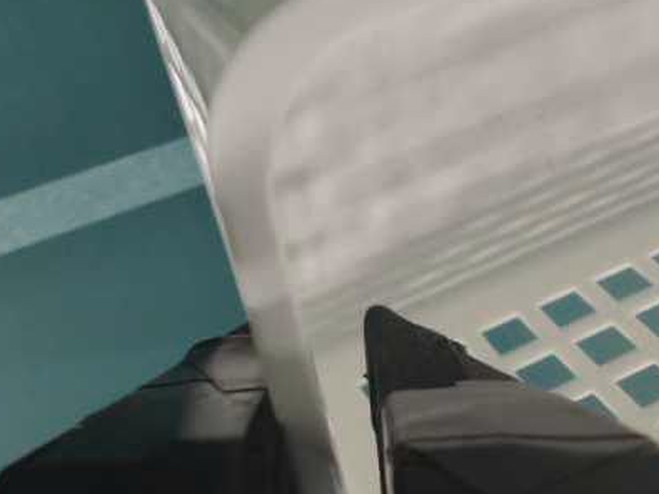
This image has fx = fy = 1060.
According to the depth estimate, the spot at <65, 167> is 8.9 in from the camera.
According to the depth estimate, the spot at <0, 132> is 8.6 in from the camera.
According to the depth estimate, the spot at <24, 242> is 9.0 in from the camera.
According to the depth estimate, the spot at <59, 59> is 8.5 in from the camera.
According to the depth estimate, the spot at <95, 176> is 9.0 in from the camera.
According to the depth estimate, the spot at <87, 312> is 9.5 in from the camera.
